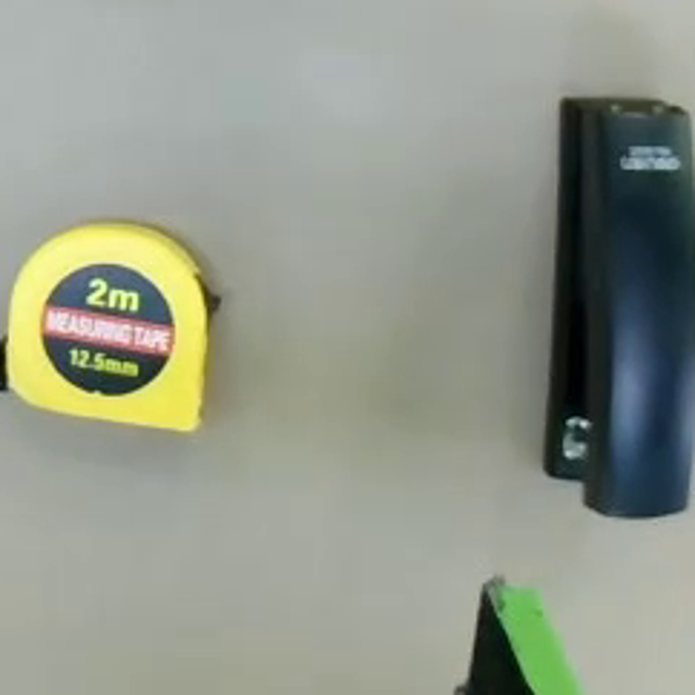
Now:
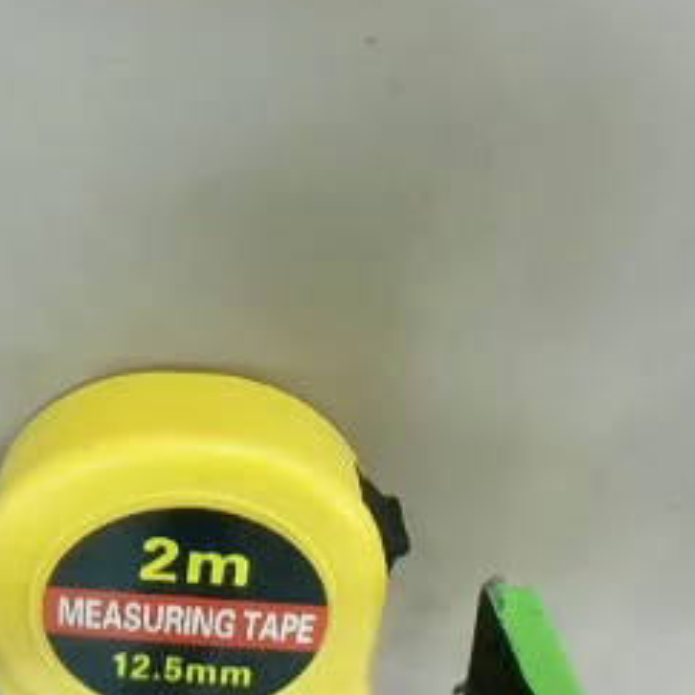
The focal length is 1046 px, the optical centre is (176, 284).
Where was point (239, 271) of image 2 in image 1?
[149, 177]
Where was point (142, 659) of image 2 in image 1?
[84, 353]
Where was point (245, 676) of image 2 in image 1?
[134, 369]
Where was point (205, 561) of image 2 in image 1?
[118, 294]
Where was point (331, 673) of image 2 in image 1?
[178, 374]
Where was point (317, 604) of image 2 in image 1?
[169, 325]
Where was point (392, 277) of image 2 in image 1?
[219, 185]
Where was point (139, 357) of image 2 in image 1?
[101, 217]
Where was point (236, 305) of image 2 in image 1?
[147, 194]
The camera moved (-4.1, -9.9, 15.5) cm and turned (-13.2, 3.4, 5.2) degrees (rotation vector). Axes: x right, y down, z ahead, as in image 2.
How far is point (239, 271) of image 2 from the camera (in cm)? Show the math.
Same point in image 1: (149, 177)
Lens distortion: small
Corrected for the turn = (149, 177) rotated by (13.2, -3.4, -5.2) degrees = (62, -72)
Disparity in y = -72 - 271 = -343 px
Pixels from centre = -72 - 284 = -356 px
Depth = (focal length · move down - pixels from centre · move ahead) / disparity = (1046 · (-9.9) - (-356) · 15.5) / (-343) = (-10355.4 - (-5518)) / (-343) = -4837.4 / (-343) = 14.1 cm
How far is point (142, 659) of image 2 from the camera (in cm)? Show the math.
Same point in image 1: (84, 353)
Lens distortion: too large to triangulate
Depth by eye ≈ 14.3 cm
